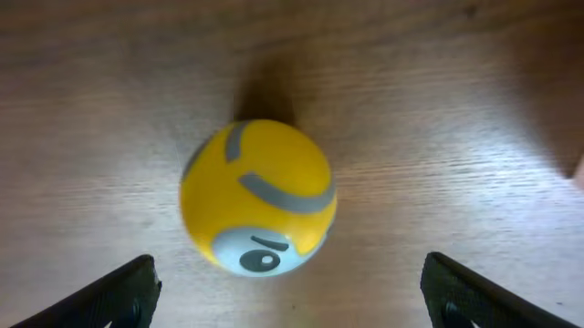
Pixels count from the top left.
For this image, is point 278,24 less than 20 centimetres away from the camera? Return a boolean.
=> true
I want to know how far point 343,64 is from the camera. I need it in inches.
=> The depth is 4.6 inches.
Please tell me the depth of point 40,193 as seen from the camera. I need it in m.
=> Roughly 0.165 metres.
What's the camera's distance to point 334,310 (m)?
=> Maybe 0.204 metres.
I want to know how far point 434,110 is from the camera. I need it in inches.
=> Estimated at 4.8 inches.
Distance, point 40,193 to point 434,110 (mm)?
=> roughly 209 millimetres
